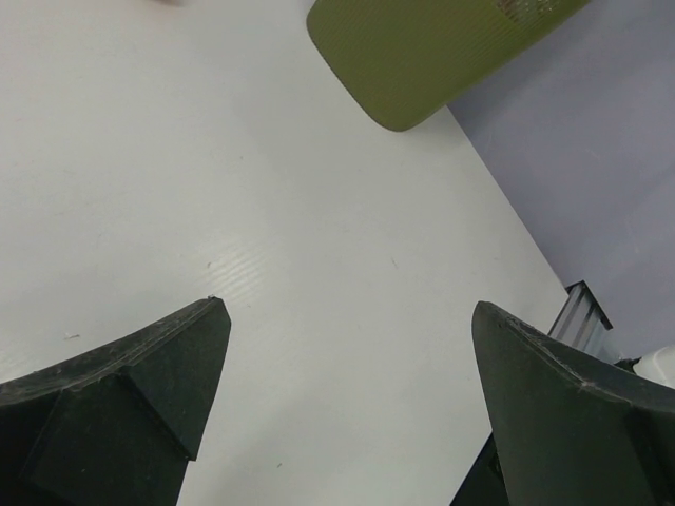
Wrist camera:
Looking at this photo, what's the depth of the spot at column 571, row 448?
7.4 centimeters
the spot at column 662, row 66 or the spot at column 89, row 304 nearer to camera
The spot at column 89, row 304
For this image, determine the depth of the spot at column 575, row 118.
66.2 centimeters
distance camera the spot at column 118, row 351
9.9 centimeters
